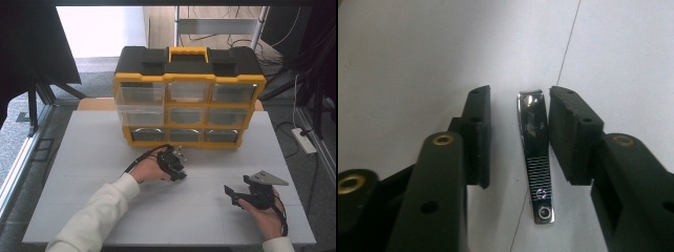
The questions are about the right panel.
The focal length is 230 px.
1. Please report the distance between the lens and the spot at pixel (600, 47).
Roughly 4.6 in.
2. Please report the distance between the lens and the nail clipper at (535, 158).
Roughly 3.9 in.
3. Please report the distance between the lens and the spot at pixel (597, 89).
Roughly 4.4 in.
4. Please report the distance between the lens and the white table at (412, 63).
Roughly 4.5 in.
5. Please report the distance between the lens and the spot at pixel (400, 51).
Roughly 4.5 in.
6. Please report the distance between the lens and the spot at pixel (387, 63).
Roughly 4.5 in.
